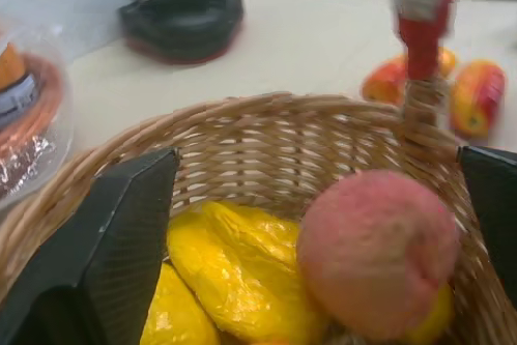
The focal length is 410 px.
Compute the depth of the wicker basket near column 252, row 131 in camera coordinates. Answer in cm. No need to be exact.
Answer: Around 23 cm.
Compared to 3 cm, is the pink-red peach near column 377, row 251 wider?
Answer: Yes.
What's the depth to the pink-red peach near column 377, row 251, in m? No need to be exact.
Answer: Around 0.15 m.
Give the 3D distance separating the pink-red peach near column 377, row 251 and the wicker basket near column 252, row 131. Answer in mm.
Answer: Around 105 mm.
